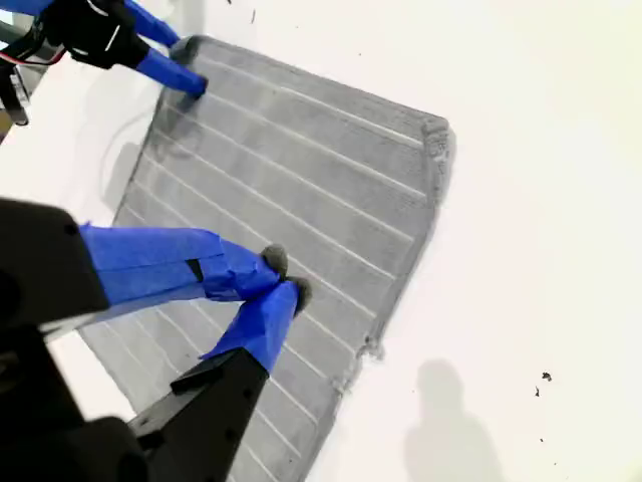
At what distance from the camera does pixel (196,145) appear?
about 40.5 centimetres
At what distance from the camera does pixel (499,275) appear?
about 23.0 centimetres
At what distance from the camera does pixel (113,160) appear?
about 49.4 centimetres
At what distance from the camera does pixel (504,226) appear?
about 23.3 centimetres
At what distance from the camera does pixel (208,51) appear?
about 42.0 centimetres
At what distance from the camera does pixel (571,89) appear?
about 22.5 centimetres
